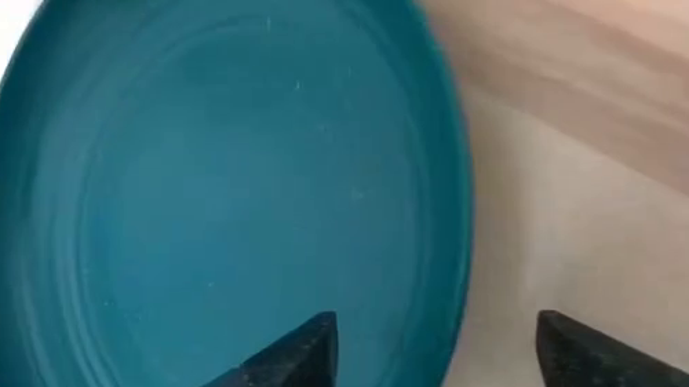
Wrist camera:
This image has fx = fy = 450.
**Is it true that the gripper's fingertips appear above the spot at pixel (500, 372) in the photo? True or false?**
True

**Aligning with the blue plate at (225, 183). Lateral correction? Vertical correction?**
Left 7.0 cm / up 2.3 cm

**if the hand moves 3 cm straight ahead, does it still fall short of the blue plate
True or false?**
True

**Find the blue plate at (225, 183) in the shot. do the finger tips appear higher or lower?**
Lower

